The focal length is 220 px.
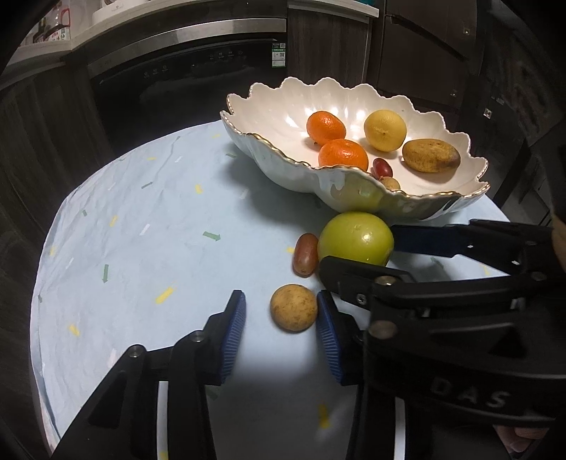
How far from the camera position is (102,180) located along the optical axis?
0.713 ft

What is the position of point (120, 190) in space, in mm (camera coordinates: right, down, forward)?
(-188, -58, 201)

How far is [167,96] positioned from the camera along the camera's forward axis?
1.520 feet

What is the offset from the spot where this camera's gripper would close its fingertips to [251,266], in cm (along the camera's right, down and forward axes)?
(-2.0, -1.7, 1.8)

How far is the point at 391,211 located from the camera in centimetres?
12.7

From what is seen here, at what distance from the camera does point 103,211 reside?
180 millimetres

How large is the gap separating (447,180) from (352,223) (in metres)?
0.174

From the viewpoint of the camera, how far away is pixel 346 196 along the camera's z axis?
122mm

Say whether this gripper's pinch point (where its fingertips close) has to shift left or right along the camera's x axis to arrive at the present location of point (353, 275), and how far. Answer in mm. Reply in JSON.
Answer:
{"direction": "right", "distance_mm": 34}

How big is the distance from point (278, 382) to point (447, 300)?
0.313ft

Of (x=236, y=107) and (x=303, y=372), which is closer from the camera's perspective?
(x=303, y=372)

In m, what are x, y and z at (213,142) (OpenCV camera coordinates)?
(-0.090, -0.131, 0.261)

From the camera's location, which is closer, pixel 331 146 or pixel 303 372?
pixel 303 372

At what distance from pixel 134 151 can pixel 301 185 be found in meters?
0.287

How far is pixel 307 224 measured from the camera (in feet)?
0.566

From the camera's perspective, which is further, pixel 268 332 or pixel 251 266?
pixel 251 266

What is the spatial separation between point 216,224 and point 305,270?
3.24 inches

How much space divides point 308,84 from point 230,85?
264 millimetres

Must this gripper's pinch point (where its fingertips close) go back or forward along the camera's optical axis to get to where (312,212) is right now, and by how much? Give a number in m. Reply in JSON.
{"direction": "forward", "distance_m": 0.051}

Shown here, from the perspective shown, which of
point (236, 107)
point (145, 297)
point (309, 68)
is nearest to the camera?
point (145, 297)

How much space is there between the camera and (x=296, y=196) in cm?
19.3

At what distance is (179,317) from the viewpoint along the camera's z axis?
0.122m

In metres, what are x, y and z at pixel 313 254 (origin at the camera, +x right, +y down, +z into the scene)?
(0.022, 0.009, 0.141)

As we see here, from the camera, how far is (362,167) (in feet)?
0.571

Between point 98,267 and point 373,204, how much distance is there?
218 mm

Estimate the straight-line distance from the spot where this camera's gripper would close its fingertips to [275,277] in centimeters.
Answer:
1.7

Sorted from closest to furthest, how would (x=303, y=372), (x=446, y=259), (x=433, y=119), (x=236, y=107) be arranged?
(x=303, y=372) → (x=446, y=259) → (x=236, y=107) → (x=433, y=119)
